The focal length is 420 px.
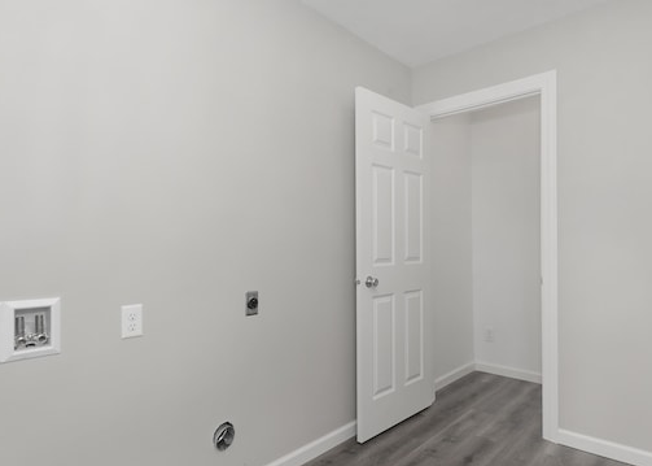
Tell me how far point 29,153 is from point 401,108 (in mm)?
2107

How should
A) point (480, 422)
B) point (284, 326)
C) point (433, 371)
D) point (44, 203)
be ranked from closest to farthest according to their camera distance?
point (44, 203), point (284, 326), point (480, 422), point (433, 371)

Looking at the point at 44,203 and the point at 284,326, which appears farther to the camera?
the point at 284,326

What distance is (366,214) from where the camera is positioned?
2.54m

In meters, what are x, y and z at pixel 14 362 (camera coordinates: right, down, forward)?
(-1.02, 0.43, 1.38)

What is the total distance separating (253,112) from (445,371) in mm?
2657

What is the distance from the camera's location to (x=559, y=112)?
8.40 ft

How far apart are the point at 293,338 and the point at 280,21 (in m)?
1.71

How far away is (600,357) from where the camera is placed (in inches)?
92.3

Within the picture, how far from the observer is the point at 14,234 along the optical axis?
1.41m

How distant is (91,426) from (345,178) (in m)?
1.83

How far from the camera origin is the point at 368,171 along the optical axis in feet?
8.40

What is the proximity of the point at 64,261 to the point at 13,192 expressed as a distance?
0.27 metres

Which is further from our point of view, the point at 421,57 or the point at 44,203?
the point at 421,57

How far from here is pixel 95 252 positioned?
1577mm

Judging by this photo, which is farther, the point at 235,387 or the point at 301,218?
the point at 301,218

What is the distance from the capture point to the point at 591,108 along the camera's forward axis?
8.01ft

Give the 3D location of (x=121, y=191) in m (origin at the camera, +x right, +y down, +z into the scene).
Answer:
(-0.79, -0.16, 1.66)

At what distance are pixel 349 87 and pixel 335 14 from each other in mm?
412

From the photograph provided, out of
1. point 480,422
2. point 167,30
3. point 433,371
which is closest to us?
point 167,30

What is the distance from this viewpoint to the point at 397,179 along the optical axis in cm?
277

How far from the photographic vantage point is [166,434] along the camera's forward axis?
1.73 m

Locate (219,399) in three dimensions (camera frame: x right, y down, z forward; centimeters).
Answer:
(-49, 77, 192)
